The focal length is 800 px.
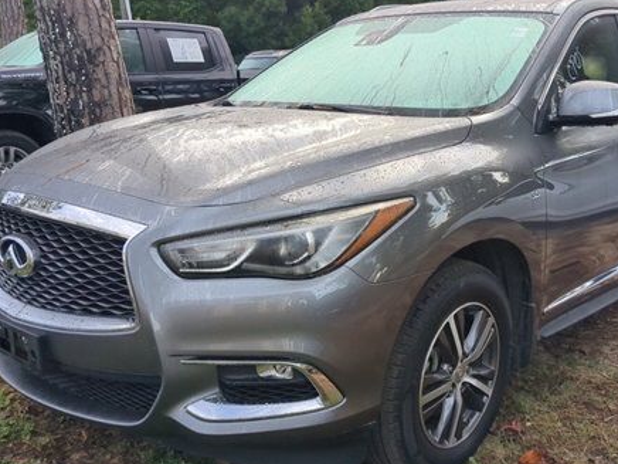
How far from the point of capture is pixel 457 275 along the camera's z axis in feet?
8.66

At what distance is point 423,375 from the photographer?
8.41 ft

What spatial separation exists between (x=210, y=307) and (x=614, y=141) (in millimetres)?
2137

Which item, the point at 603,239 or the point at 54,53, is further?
the point at 54,53

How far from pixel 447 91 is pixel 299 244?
1244 mm

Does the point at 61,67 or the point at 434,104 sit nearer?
the point at 434,104

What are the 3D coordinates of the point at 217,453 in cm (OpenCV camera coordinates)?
(-28, 68, 245)

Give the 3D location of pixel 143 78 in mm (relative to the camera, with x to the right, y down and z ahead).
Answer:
(-1598, -1485, 7906)

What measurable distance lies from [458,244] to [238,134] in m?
0.91

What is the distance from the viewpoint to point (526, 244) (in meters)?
2.97

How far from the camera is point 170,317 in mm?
2282

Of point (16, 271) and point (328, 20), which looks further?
point (328, 20)

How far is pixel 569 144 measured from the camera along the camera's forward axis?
320cm

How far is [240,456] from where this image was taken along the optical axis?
7.94 ft

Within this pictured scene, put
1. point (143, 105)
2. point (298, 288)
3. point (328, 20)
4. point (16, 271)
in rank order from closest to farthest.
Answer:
point (298, 288), point (16, 271), point (143, 105), point (328, 20)

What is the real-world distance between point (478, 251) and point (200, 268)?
1.10 metres

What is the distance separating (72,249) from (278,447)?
88 cm

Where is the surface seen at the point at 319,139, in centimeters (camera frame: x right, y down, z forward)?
(4, -32, 277)

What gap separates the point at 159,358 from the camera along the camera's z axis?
233cm

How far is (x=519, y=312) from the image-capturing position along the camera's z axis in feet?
10.2

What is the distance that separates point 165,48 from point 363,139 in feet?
19.2

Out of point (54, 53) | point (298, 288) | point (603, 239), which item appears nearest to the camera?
point (298, 288)

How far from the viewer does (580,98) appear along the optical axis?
3.06 meters
